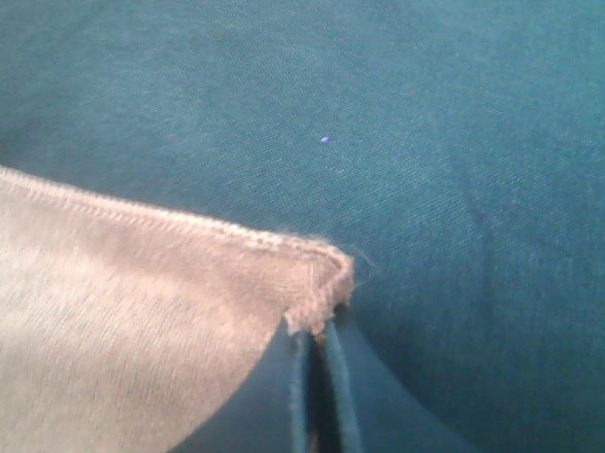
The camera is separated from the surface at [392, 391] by 83mm.
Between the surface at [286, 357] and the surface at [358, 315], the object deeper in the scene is the surface at [358, 315].
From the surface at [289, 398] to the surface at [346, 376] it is 12mm.
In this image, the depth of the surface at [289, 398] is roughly 80mm.
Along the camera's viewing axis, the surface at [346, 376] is 87mm out.
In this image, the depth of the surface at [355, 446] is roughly 67mm.
